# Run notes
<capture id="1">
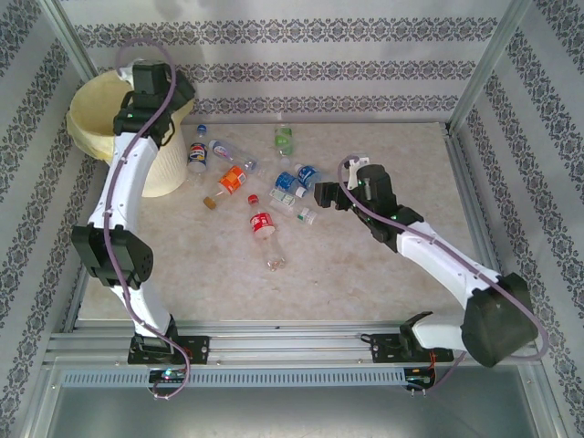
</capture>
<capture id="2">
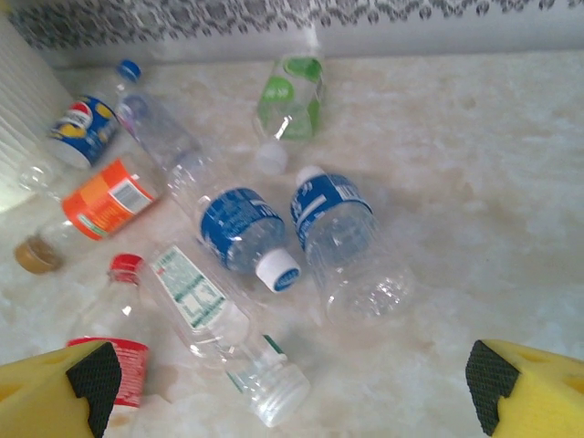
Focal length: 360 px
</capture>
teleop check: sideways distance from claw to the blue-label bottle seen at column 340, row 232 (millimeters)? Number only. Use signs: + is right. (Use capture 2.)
+34
